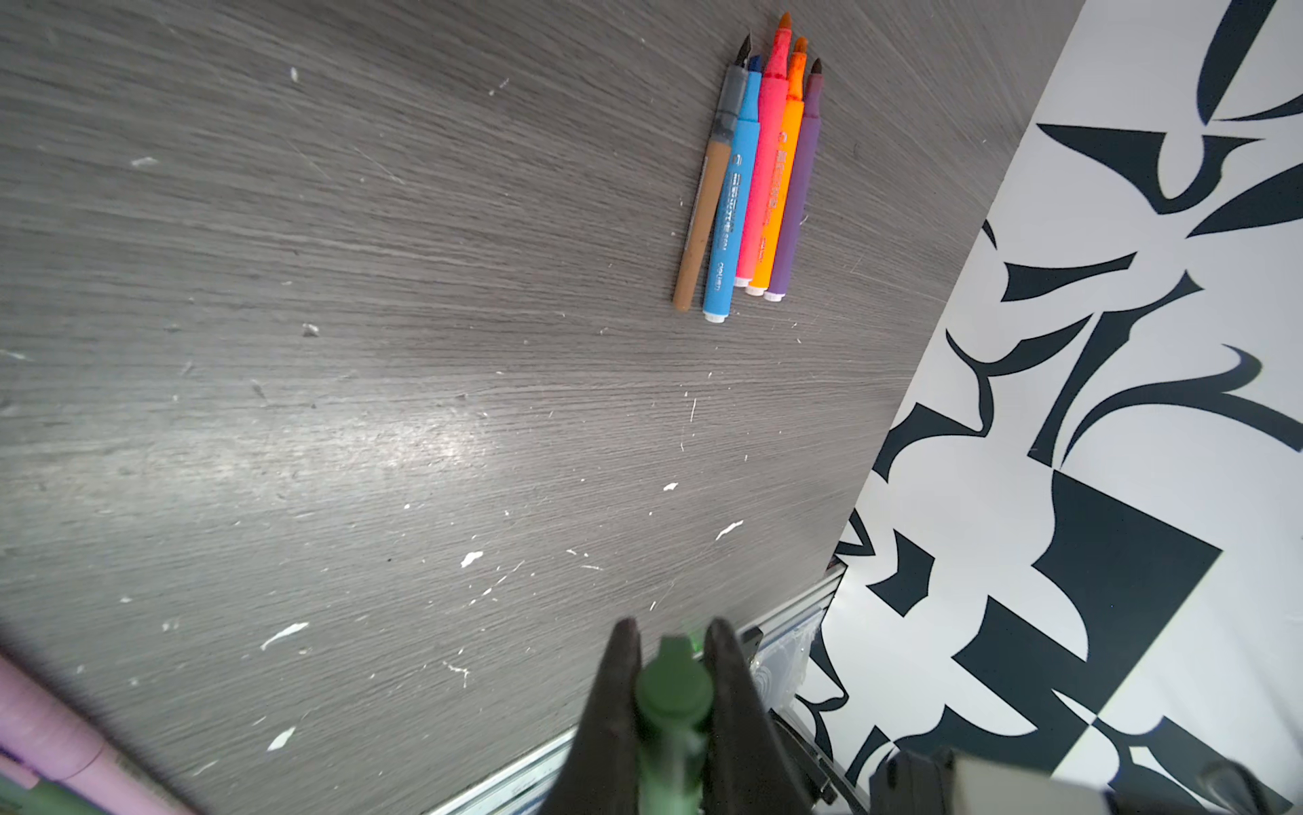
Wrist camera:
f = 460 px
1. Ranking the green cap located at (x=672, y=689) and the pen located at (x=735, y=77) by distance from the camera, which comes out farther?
The pen.
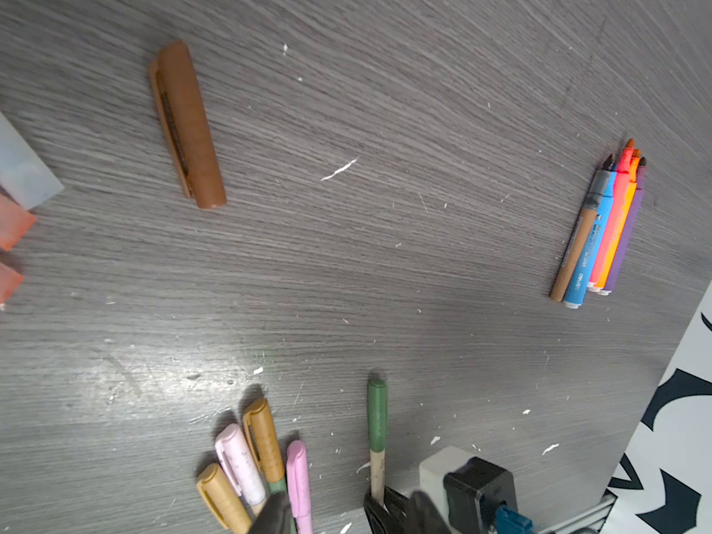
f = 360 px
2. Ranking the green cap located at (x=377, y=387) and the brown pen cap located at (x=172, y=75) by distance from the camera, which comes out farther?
The green cap.
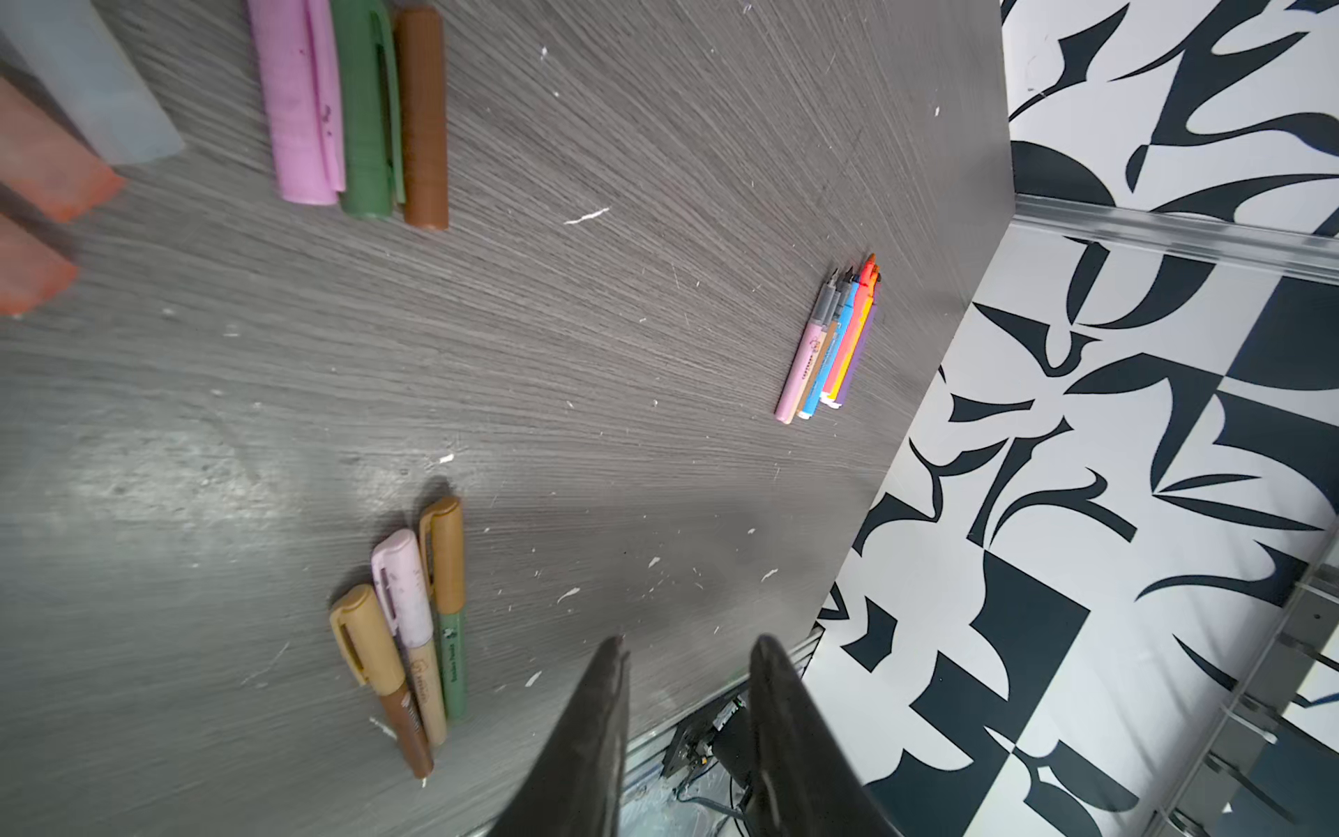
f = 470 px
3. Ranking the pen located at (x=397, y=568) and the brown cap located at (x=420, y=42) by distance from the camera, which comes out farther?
The pen.
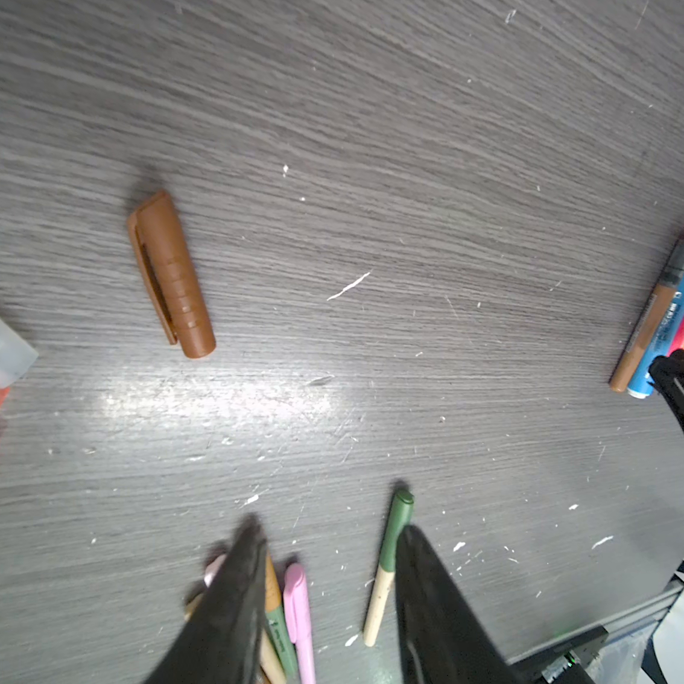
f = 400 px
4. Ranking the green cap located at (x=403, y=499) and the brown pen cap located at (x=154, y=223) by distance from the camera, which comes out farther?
The green cap.
